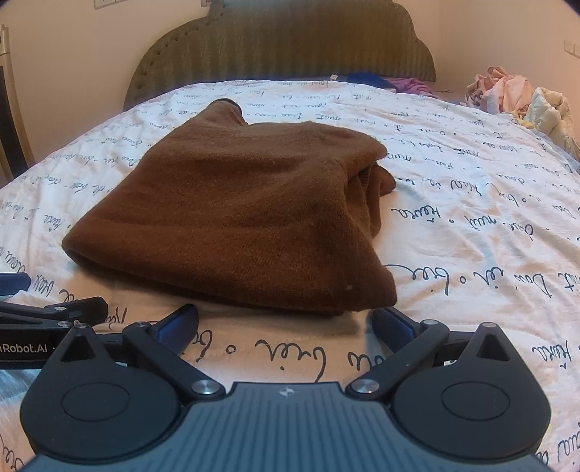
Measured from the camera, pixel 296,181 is 16.7 centimetres away.
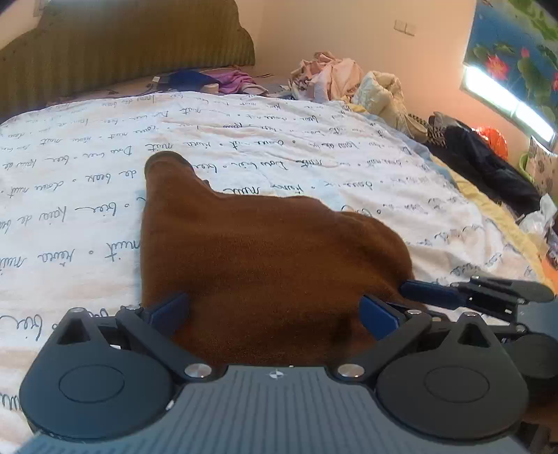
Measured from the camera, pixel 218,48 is 138.2 centimetres away.
